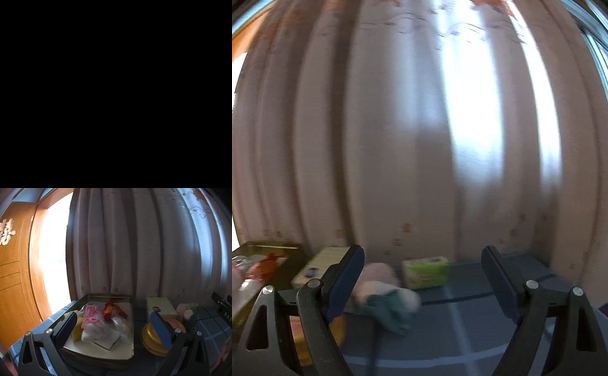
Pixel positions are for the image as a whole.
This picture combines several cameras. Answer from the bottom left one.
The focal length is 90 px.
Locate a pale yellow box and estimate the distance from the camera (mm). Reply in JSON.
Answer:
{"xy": [161, 306], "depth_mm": 242}

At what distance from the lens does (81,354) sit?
11.7 cm

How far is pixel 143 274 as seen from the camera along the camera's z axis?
308mm

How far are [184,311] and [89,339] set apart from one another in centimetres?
25.9

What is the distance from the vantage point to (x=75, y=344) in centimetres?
16.2

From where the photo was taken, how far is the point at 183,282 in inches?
10.87

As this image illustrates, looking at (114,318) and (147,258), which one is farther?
(147,258)

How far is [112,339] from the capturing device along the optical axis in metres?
0.165

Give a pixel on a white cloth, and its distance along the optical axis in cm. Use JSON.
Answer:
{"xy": [95, 334], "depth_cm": 14.3}

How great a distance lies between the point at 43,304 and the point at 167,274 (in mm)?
1264

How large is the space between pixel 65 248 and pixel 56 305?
2.245 ft

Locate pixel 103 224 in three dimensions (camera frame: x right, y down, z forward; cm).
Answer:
(-4.1, -25.1, 28.8)

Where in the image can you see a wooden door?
(11, 275)

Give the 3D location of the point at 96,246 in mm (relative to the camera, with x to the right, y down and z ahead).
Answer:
(-63, -151, 304)

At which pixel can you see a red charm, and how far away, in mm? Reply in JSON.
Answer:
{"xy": [111, 309], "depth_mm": 261}

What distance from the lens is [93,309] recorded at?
0.670 feet

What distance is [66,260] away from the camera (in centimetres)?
42.3

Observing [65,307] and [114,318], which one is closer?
[114,318]

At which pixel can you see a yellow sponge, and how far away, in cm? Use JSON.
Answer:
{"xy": [77, 330], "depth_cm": 16.4}

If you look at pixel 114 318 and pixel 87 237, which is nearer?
pixel 114 318

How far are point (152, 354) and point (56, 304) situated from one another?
0.955 meters

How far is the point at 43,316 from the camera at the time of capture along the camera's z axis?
821 mm

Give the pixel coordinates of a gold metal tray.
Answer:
(131, 332)
